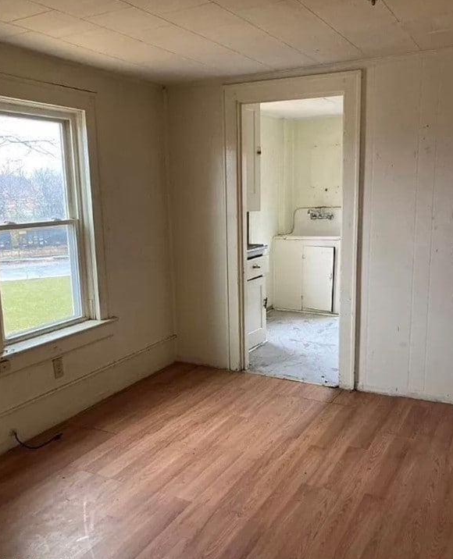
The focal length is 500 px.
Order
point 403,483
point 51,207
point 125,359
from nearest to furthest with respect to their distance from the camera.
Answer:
1. point 403,483
2. point 51,207
3. point 125,359

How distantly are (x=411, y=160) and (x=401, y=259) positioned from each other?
636 millimetres

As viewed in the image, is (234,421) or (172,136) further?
(172,136)

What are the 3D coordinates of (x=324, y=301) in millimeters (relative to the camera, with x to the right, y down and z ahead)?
(1115, 253, 5725)

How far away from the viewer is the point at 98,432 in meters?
3.05

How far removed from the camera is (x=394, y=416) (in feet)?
10.4

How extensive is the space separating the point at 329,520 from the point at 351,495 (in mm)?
225

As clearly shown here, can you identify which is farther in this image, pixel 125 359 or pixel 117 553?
pixel 125 359

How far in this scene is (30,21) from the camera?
232 centimetres

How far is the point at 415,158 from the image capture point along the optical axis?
318cm

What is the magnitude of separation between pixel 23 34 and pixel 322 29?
59.4 inches

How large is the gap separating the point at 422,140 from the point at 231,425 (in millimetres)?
2138

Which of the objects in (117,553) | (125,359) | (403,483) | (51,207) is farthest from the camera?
(125,359)

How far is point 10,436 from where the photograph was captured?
2.85 meters

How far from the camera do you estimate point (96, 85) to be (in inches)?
130

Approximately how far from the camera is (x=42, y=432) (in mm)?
3048

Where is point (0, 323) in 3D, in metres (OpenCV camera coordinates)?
(-1.24, 0.24, 2.75)

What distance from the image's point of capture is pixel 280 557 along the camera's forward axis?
1.99m

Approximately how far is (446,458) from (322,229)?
12.2 ft

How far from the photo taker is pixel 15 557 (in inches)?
79.2

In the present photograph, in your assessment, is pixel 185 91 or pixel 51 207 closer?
pixel 51 207

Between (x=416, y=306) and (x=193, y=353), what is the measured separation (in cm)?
184

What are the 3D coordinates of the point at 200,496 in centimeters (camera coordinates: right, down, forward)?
(-12, 104, 239)
